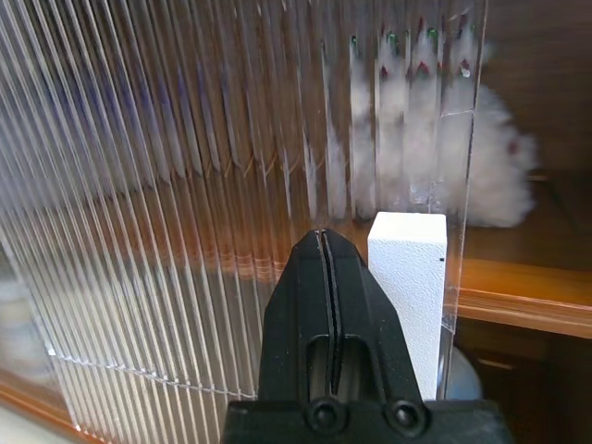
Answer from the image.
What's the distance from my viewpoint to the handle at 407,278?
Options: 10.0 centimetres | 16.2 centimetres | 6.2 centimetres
10.0 centimetres
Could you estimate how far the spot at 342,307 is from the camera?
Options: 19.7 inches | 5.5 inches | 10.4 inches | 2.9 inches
2.9 inches
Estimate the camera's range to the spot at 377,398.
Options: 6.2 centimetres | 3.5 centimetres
6.2 centimetres
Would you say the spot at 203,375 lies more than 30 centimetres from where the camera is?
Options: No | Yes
No
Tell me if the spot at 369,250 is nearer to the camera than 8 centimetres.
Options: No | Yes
No
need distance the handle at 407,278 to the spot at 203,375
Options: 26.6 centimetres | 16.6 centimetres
16.6 centimetres
